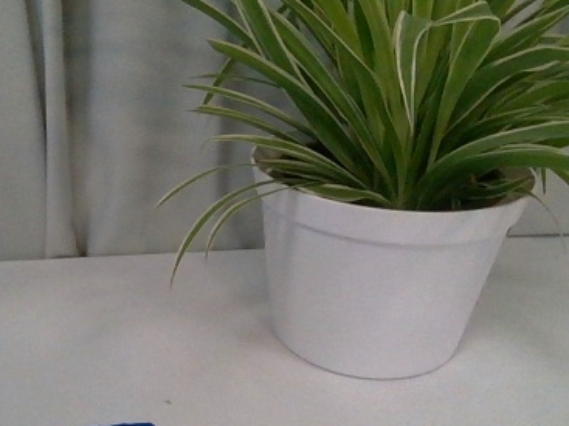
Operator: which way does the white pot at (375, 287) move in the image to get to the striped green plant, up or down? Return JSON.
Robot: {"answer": "up"}
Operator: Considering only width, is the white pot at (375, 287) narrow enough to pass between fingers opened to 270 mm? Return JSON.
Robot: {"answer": true}
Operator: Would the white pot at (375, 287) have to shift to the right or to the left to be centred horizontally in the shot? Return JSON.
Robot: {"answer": "left"}
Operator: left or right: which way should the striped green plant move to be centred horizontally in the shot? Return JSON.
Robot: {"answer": "left"}
